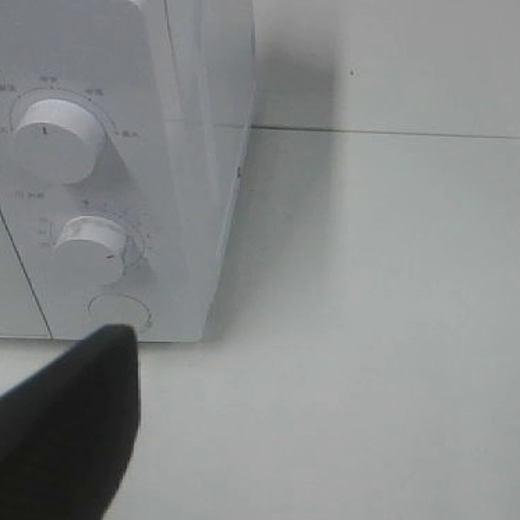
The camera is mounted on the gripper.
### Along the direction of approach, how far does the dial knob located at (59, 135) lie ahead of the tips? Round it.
8 in.

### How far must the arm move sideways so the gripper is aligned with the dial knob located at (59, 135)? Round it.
5 in to the left.

